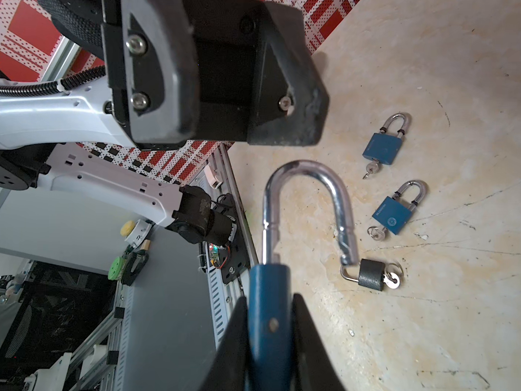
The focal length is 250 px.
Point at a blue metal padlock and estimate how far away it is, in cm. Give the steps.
Position in the image: (384, 145)
Edge pixels: (369, 175), (400, 112)
Span in the image = √((400 - 369)² + (175 - 112)²) = 70 px
Physical span ≈ 10.7 cm
Depth = focal length · physical span / span in the image = 250 · 10.7 / 70 = 38.2 cm
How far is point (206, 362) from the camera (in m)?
0.443
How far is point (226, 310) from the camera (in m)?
0.460
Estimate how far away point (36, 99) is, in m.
0.258
